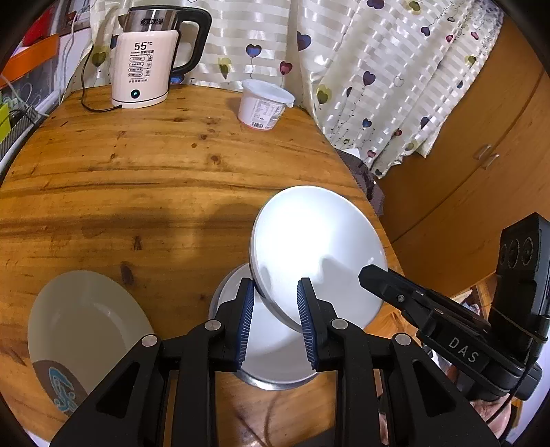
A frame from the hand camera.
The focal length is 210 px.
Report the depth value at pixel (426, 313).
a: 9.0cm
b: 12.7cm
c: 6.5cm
a
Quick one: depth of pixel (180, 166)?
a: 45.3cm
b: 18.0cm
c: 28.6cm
c
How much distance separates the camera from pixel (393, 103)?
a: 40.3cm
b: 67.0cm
b
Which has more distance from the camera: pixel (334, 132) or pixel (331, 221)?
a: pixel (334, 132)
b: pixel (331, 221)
a
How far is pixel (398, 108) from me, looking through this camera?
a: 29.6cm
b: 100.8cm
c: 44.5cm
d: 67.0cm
d
